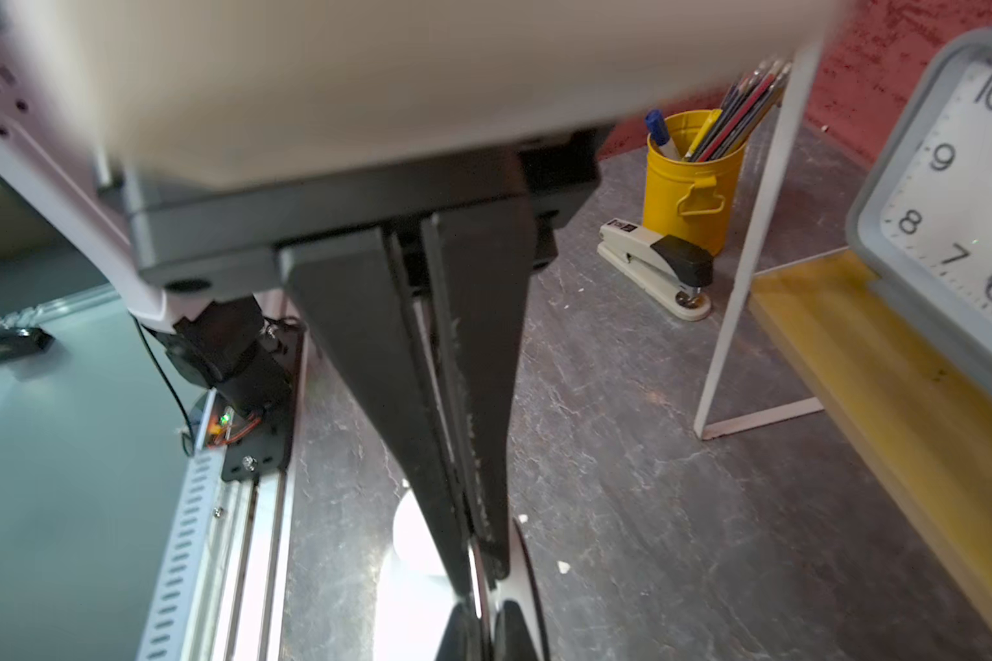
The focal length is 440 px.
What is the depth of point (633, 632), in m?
0.307
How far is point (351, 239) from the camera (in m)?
0.076
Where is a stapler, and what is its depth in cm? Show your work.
Location: (658, 266)
Edges: (641, 287), (678, 238)
Size in the image = sqrt((678 - 641)**2 + (287 - 238)**2) = 61 px
Real size ~ 6.1 cm
Distance from the camera = focal length * real size / size in the image = 440 * 6.1 / 61 = 44.0 cm
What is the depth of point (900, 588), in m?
0.289
